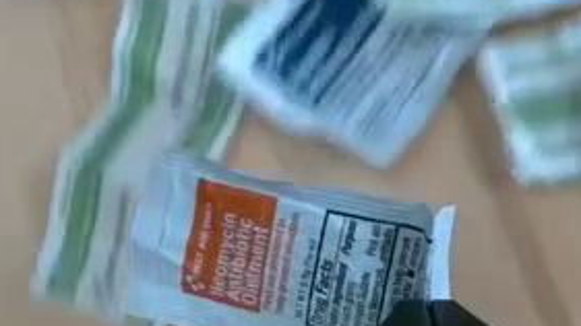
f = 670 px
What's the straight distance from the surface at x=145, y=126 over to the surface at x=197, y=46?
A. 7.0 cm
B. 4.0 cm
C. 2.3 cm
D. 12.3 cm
C.
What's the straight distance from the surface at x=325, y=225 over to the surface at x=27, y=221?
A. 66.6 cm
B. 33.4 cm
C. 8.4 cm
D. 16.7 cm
C.
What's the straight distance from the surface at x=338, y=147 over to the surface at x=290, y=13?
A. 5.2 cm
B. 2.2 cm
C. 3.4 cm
C.
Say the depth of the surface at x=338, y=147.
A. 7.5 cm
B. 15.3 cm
B.
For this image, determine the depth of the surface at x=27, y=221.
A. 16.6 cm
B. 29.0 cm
A.
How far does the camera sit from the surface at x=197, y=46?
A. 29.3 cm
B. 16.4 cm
B.
